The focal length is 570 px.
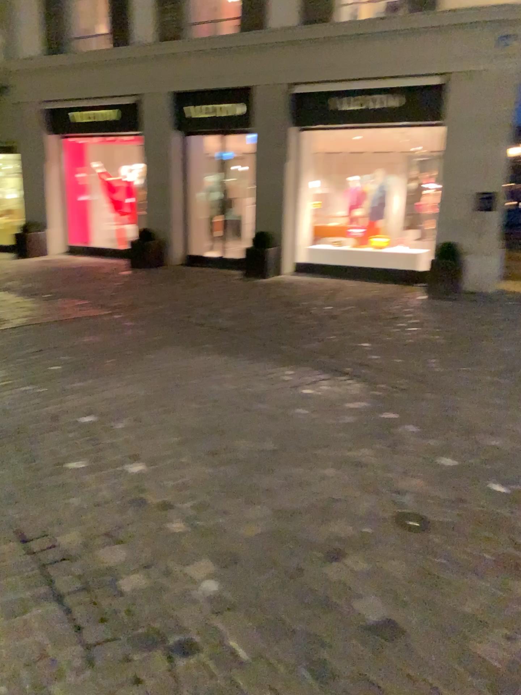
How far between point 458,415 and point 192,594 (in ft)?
7.42

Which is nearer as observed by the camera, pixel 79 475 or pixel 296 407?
pixel 79 475

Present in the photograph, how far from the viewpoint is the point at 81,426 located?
3.31 metres

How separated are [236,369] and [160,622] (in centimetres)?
273

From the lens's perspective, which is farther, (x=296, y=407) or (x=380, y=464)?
(x=296, y=407)

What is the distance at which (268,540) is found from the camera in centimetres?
222

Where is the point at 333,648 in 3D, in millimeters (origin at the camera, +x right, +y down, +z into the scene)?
(220, 915, 1697)

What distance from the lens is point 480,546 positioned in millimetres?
2219

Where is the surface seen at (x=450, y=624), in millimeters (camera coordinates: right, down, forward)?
(599, 892, 1797)

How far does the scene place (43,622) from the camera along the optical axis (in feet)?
5.91

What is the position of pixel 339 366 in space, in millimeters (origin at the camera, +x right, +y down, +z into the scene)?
(642, 214, 4609)

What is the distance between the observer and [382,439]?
3201 mm

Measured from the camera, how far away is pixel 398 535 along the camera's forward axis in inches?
89.6

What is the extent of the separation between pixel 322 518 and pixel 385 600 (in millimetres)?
512

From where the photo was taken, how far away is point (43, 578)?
2.01 m

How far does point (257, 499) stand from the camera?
2.52 m

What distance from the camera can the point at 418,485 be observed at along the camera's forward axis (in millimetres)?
2676

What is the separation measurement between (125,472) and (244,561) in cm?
92

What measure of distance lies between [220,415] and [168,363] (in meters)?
1.20

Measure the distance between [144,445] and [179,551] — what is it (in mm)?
989
